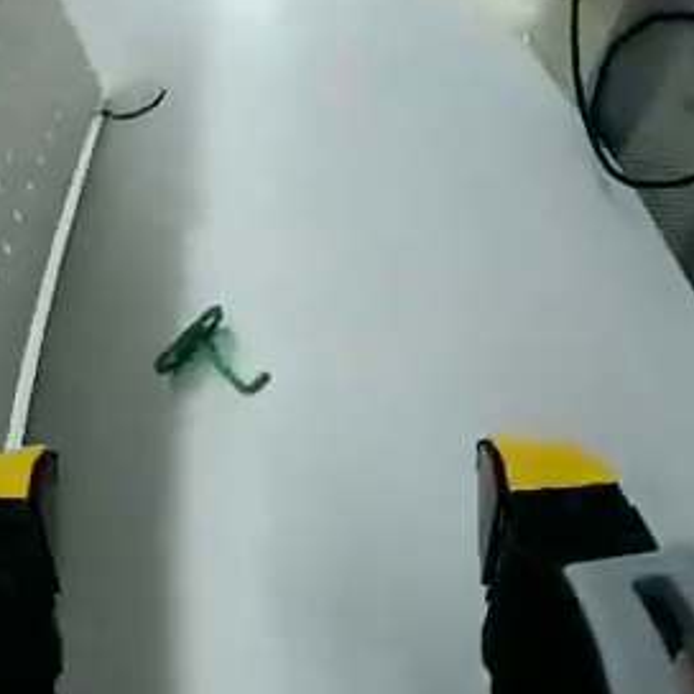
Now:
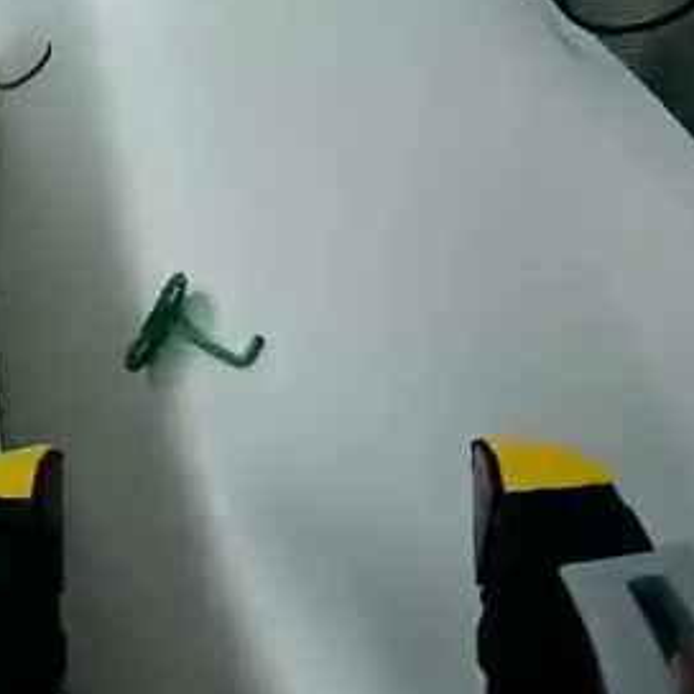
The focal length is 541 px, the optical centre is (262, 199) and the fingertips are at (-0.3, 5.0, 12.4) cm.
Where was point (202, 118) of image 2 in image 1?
[275, 185]
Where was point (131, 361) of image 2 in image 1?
[159, 365]
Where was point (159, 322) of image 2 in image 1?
[189, 340]
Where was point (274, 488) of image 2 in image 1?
[264, 511]
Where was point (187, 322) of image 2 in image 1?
[214, 347]
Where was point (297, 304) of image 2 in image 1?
[308, 354]
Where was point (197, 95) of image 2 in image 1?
[276, 164]
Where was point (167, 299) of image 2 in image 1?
[201, 324]
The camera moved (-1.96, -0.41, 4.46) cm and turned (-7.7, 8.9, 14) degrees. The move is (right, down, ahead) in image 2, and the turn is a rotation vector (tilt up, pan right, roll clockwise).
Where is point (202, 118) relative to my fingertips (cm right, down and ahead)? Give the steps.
Match in image 1: (275, 185)
Lens distortion: small
With the camera's turn undone = (275, 185) rotated by (7.7, -8.9, -14) degrees = (178, 119)
Parallax in x = 178 − 202 = -24 px
Pixels from centre = 178 − 262 = -84 px
Depth = (focal length × move right − pixels from centre × move ahead) ÷ parallax = (541 × (-1.96) − (-84) × 4.46) ÷ (-24) = (-1060.36 − (-374.64)) ÷ (-24) = -685.72 ÷ (-24) = 28.6 cm
Right of the camera = (x − centre x) × depth ÷ focal length = (202 − 262) × 28.6 ÷ 541 = -3.2 cm
Down from the camera = (y − centre y) × depth ÷ focal length = (118 − 199) × 28.6 ÷ 541 = -4.3 cm
Offset = (right, down, depth) − fingertips = (-3.2, -4.3, 28.6) − (-0.3, 5.0, 12.4) = (-2.9, -9.3, 16.2) cm
Between the fingers? no
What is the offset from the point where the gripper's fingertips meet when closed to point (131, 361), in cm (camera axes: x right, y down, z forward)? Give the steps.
Match in image 1: (159, 365)
Lens distortion: small
With the camera's turn undone = (159, 365) rotated by (7.7, -8.9, -14) degrees = (110, 323)
Parallax in y = 323 − 361 = -38 px
Pixels from centre = 323 − 199 = 124 px
Depth = (focal length × move down − pixels from centre × move ahead) ÷ parallax = (541 × (-0.41) − 124 × 4.46) ÷ (-38) = (-221.81 − 553.04) ÷ (-38) = -774.85 ÷ (-38) = 20.4 cm
Right of the camera ≈ -5.2 cm
Down from the camera ≈ 6.4 cm
Offset = (right, down, depth) − fingertips = (-5.2, 6.4, 20.4) − (-0.3, 5.0, 12.4) = (-4.9, 1.4, 8.0) cm
Between the fingers? no
